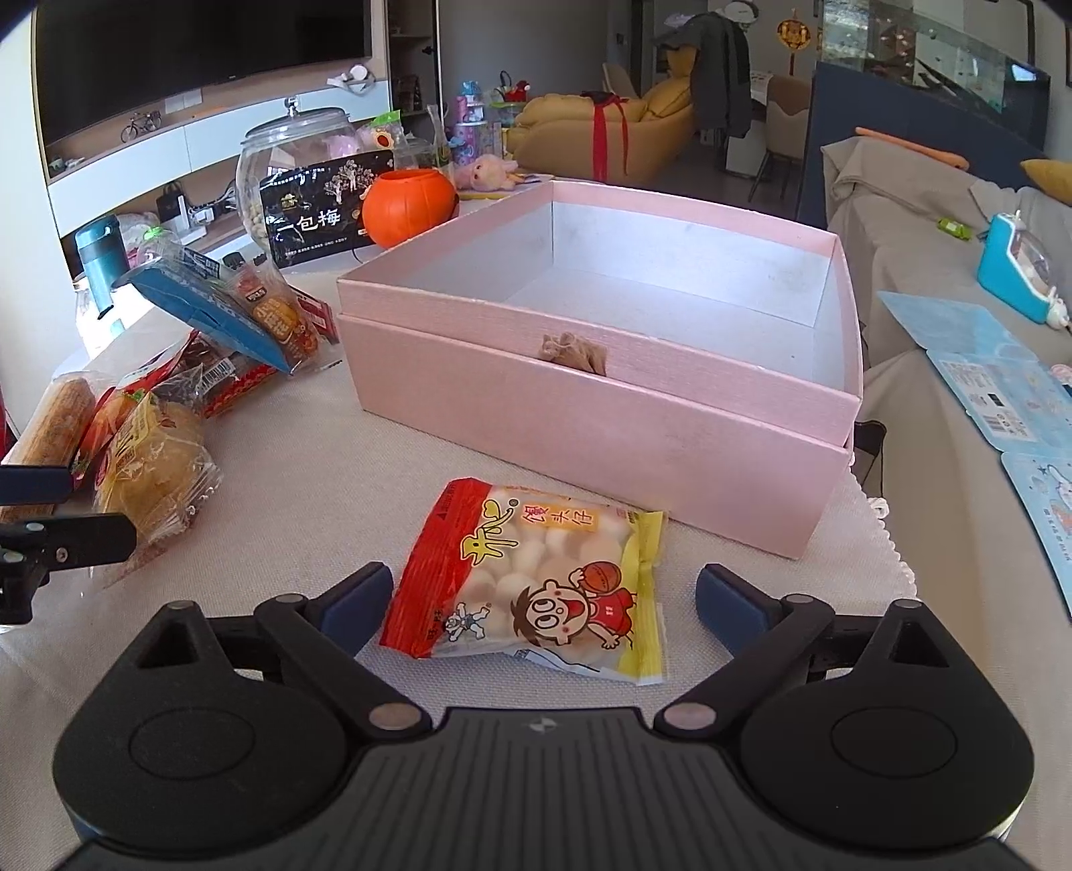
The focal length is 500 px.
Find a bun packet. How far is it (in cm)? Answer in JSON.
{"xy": [537, 583], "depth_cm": 12.6}
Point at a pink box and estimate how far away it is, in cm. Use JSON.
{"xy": [604, 429], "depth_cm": 16.2}
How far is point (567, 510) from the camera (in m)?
0.145
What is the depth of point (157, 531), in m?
0.155
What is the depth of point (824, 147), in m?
1.286
